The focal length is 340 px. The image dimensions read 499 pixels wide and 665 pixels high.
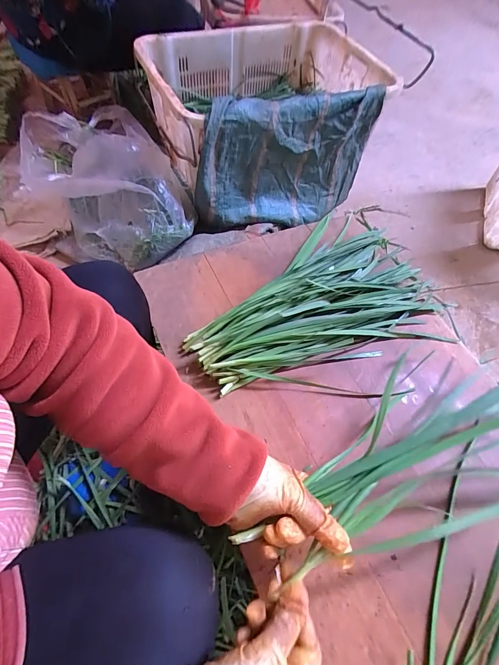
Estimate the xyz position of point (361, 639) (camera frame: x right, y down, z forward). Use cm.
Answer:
(10.9, 30.1, 33.1)

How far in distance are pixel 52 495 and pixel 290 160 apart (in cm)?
93.3

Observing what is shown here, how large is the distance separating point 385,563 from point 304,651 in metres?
0.144

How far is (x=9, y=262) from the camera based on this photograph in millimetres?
237

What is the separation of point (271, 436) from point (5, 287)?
31.8 centimetres

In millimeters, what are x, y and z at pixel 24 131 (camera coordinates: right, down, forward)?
(-678, -605, 1019)

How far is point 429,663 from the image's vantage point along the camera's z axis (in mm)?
322

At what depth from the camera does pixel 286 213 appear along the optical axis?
3.420 ft

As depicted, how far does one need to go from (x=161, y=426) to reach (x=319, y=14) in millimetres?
1361

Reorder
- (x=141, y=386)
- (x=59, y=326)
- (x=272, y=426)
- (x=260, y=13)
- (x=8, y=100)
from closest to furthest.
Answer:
1. (x=59, y=326)
2. (x=141, y=386)
3. (x=272, y=426)
4. (x=260, y=13)
5. (x=8, y=100)

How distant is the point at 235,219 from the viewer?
99.8cm

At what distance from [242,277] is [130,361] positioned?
0.285 meters

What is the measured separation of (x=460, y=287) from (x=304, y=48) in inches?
34.46

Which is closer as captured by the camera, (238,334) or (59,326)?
(59,326)

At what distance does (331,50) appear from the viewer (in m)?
1.018

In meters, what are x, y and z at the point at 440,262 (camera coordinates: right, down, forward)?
(0.615, -0.225, 1.091)

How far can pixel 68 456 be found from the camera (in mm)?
587

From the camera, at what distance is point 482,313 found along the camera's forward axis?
0.998 m

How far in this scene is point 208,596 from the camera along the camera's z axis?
279 mm

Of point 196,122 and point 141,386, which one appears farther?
point 196,122

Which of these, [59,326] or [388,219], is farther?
[388,219]

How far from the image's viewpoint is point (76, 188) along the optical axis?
89.0 centimetres

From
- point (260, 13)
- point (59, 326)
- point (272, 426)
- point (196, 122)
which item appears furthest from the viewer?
point (260, 13)
